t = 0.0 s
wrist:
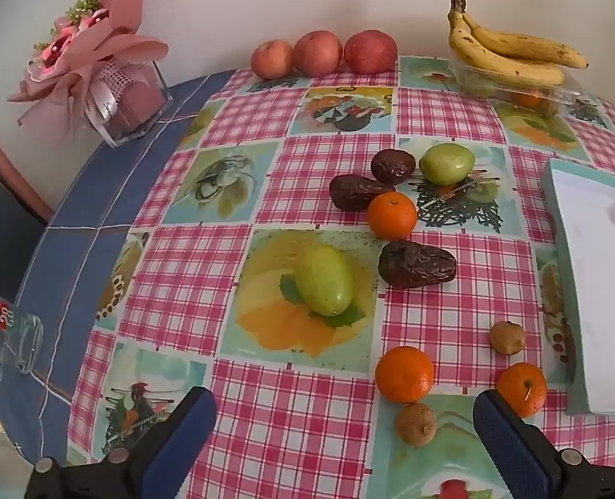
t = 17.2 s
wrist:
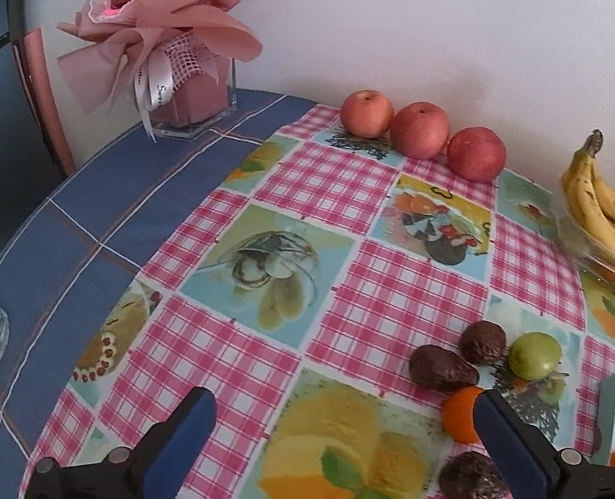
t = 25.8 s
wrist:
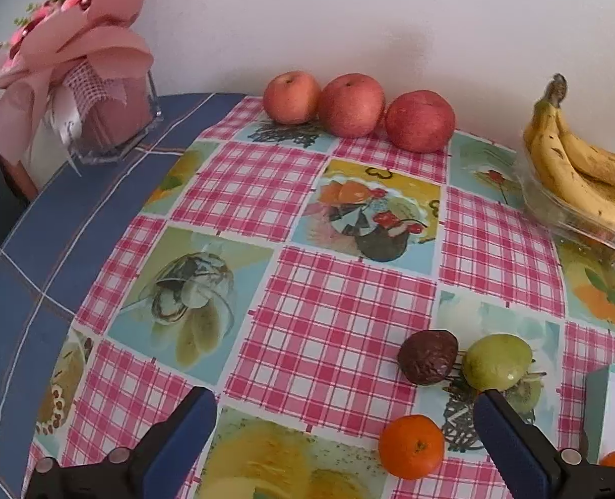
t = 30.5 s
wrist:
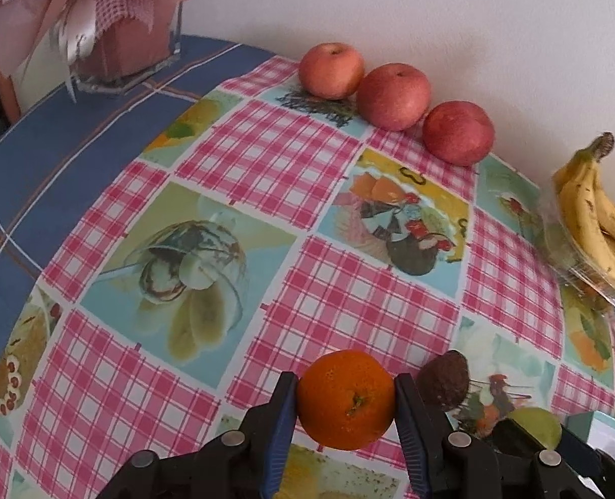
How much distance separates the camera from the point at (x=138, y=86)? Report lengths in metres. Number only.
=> 0.275
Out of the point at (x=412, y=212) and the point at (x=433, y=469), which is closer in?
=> point at (x=433, y=469)
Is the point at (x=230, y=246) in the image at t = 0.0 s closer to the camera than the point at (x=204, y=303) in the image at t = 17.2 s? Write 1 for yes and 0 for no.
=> 0
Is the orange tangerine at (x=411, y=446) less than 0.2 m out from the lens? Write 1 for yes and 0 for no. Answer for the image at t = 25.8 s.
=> 1
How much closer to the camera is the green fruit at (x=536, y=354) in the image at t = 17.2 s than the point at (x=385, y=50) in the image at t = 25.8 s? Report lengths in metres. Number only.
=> 0.142
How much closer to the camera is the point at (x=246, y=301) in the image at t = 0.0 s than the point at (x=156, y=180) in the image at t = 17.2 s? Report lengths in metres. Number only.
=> 0.098
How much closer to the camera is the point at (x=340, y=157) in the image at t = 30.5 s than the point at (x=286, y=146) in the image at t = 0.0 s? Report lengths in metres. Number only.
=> 0.070
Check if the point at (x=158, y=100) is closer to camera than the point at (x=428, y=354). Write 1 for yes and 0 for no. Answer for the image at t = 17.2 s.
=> 0
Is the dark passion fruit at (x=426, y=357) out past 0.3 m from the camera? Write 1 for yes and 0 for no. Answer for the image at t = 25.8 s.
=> 0
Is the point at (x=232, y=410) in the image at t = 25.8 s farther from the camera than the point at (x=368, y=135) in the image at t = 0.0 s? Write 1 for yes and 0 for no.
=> 0
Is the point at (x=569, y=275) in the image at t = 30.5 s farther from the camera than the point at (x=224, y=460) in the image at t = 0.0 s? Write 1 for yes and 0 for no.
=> 1
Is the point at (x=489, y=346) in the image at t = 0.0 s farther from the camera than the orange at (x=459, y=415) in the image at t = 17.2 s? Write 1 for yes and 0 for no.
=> 1
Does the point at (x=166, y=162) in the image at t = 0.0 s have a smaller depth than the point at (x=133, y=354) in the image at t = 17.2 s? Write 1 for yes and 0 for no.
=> 0
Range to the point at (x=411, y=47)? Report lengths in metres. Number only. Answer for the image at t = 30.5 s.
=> 0.281
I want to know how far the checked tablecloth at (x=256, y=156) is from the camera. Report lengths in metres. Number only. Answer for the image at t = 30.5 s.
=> 0.231
